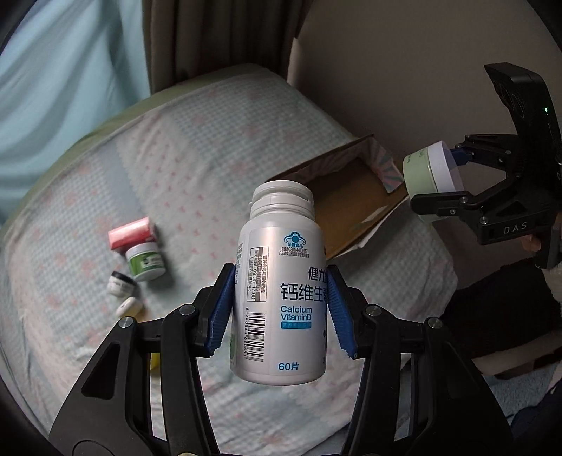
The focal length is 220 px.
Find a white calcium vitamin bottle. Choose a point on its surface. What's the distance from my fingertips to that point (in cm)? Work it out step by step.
Where the fingertips would meet: pixel (281, 270), depth ≈ 13.1 cm
White calcium vitamin bottle: pixel (278, 342), depth ≈ 7.8 cm
Ahead = object depth - fingertip depth = 7.8 - 13.1 = -5.3 cm
Right of the fingertips ≈ -0.2 cm
Down from the fingertips ≈ 1.9 cm
Straight-line distance = √(ahead² + right² + down²) = √((-5.3)² + (-0.2)² + 1.9²) = 5.6 cm
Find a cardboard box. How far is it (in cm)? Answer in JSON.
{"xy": [352, 198], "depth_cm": 52.4}
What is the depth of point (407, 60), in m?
0.445
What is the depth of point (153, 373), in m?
0.286
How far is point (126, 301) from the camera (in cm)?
30.8
